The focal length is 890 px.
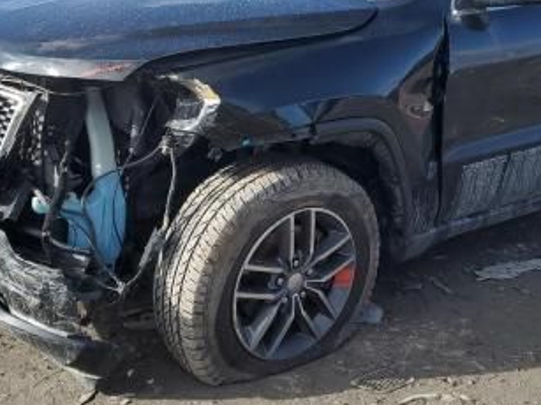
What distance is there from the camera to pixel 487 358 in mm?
3479

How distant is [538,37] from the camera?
358 cm

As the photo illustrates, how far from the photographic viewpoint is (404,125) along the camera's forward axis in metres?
3.26

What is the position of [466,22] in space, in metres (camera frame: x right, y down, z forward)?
(0.76, -0.70, 3.37)

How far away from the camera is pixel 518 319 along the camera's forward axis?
3776 millimetres

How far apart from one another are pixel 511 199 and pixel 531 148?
25cm

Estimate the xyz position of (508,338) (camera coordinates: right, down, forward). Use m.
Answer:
(0.97, 0.56, 3.62)

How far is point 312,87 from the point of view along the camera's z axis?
2988mm

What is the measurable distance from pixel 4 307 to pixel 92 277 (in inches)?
12.9

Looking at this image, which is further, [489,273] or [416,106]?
[489,273]

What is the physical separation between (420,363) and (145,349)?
1.03 metres

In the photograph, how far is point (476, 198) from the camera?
366cm

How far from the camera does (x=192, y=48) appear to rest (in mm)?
2825

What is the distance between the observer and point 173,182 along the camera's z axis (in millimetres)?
2935

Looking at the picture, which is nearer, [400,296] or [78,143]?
[78,143]

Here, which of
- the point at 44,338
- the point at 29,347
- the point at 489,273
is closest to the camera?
the point at 44,338

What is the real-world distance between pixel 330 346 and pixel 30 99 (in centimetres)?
142

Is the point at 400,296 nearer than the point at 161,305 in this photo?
No

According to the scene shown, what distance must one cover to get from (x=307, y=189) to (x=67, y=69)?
34.9 inches

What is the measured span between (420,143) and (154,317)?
1161mm

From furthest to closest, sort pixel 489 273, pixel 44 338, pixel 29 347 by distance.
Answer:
pixel 489 273 > pixel 29 347 > pixel 44 338

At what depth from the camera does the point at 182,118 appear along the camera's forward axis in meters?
2.88

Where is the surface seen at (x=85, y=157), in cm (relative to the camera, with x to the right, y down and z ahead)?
(-62, -15, 305)
